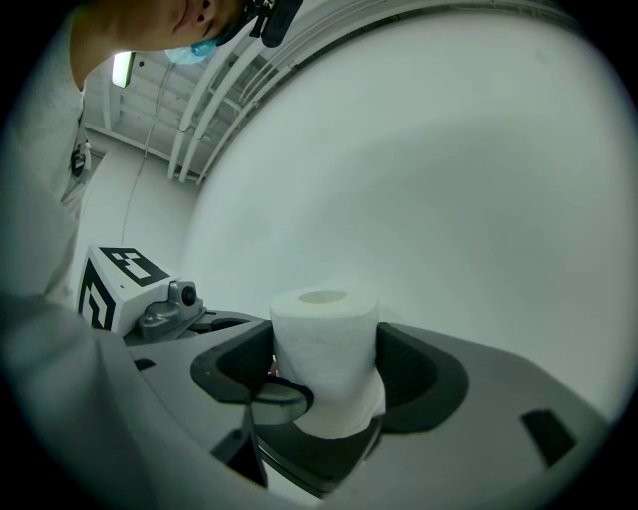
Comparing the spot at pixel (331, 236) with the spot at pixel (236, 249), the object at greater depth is the spot at pixel (236, 249).
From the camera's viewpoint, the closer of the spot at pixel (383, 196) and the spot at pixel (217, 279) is the spot at pixel (383, 196).
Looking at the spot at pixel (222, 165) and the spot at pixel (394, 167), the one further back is the spot at pixel (222, 165).
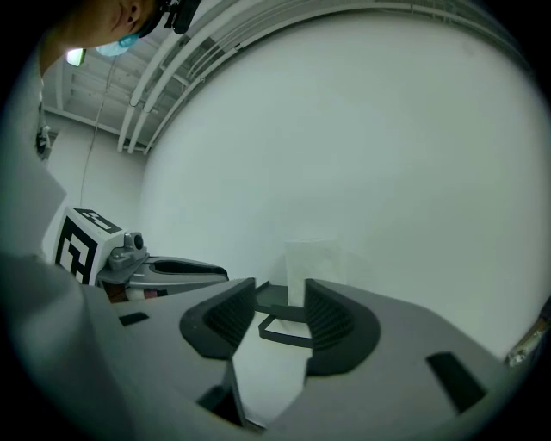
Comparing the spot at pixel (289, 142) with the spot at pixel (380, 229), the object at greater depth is the spot at pixel (289, 142).
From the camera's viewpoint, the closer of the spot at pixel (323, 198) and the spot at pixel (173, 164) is the spot at pixel (323, 198).
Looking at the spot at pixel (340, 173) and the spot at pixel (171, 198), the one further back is the spot at pixel (171, 198).
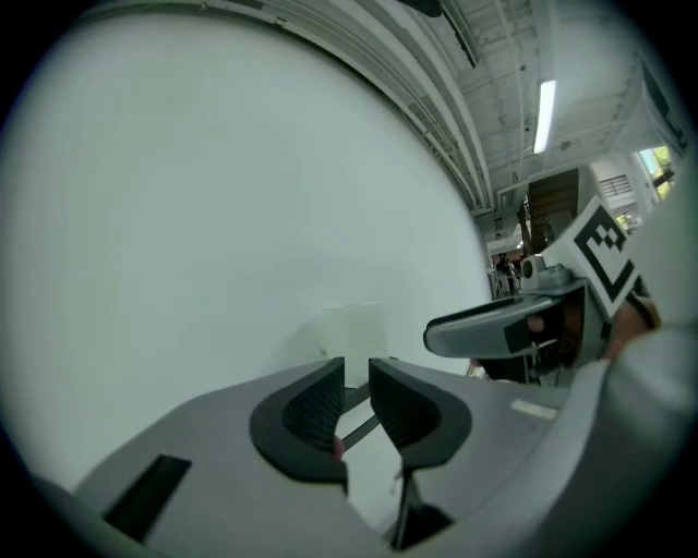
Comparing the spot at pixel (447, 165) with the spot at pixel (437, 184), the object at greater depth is the spot at pixel (447, 165).
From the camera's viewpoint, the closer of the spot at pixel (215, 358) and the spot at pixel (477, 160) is the spot at pixel (215, 358).
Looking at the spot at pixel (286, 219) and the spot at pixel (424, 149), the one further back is the spot at pixel (424, 149).
